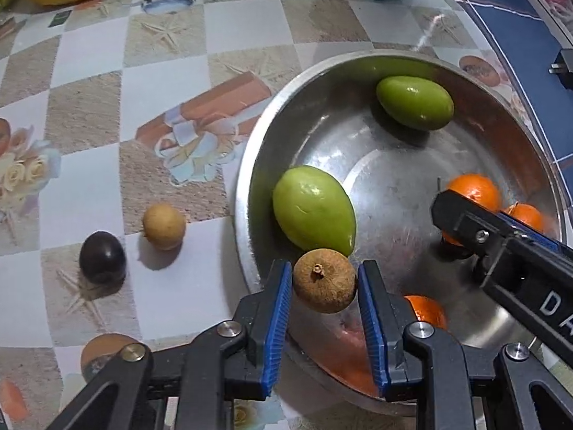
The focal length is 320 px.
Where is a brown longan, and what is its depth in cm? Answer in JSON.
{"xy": [324, 281], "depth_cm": 11.6}
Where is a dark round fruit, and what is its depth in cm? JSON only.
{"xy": [102, 258], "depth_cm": 13.4}
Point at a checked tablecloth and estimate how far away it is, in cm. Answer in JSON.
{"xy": [106, 77], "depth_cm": 18.7}
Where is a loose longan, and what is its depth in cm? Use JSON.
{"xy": [164, 226], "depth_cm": 14.6}
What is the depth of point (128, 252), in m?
0.158
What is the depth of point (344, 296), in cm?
11.7
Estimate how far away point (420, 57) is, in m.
0.212
